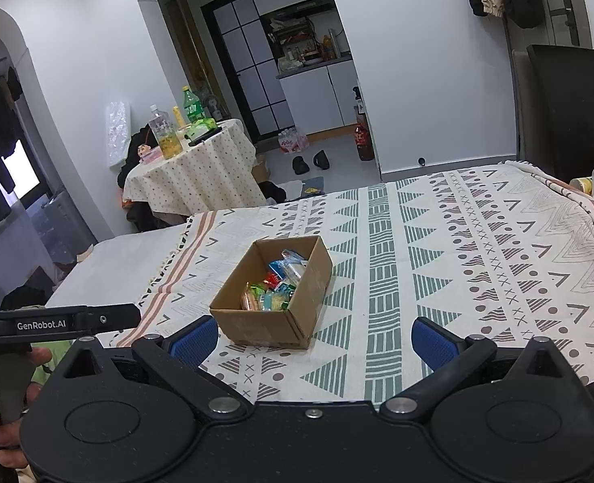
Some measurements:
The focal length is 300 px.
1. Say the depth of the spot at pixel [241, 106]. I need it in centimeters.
338.9cm
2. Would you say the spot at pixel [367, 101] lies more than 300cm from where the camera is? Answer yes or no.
no
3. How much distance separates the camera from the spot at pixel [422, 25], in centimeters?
118.7cm
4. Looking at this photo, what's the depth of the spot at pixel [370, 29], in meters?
1.274m
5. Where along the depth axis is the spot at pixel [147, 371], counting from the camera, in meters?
0.072m
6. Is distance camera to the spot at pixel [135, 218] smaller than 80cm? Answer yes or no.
no
